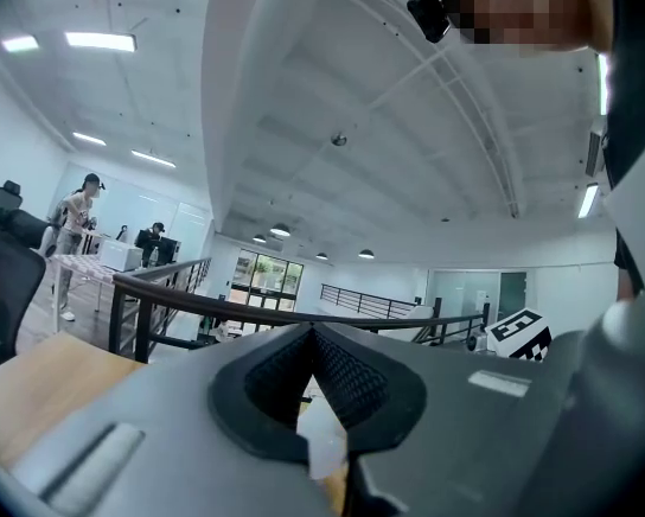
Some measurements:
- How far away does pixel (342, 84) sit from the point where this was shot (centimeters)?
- Around 170 centimeters.
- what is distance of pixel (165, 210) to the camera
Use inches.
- Around 147 inches.
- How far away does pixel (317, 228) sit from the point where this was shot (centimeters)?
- Around 761 centimeters.
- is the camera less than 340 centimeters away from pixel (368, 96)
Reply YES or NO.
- YES.
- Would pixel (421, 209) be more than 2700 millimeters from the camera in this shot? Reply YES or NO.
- YES.
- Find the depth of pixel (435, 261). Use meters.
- Around 5.12 meters.
